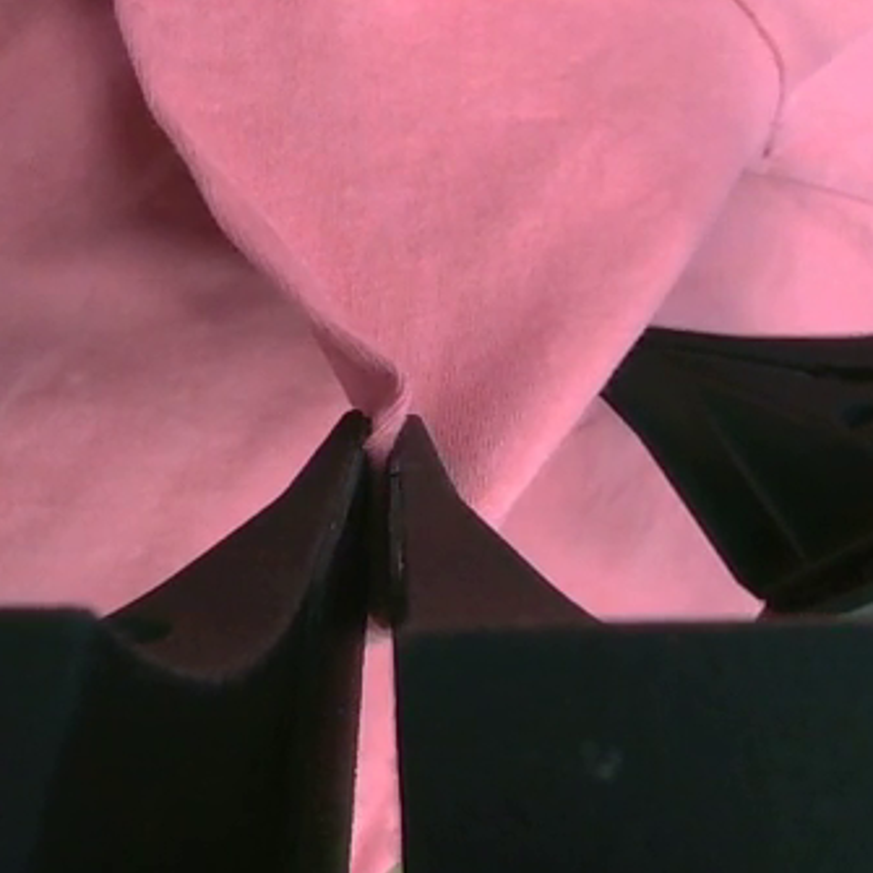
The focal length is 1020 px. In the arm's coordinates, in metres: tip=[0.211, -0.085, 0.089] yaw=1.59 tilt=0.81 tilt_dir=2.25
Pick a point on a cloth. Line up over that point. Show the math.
Cloth: pixel (121, 76)
Where the gripper would land: (143, 286)
Error right in the image ≈ 0.000 m
Error up in the image ≈ 0.042 m
Image right, in the arm's axes = (cos(yaw), sin(yaw)) = (cos(1.59), sin(1.59)) = (-0.019, 1.000)
Image up, in the arm's axes = (-sin(yaw), cos(yaw)) = (-1.000, -0.019)
Move = error right × image right + error up × image up = 0.000 × (-0.019, 1.000) + 0.042 × (-1.000, -0.019) = (-0.042, -0.001) m
Target = tip + move = (0.211, -0.085) + (-0.042, -0.001) = (0.169, -0.086) m
Length of the move = √((-0.042)² + (-0.001)²) = 0.042 m
Lined up to begin with (within 0.02 m)? 0.042 ≥ 0.02, so no
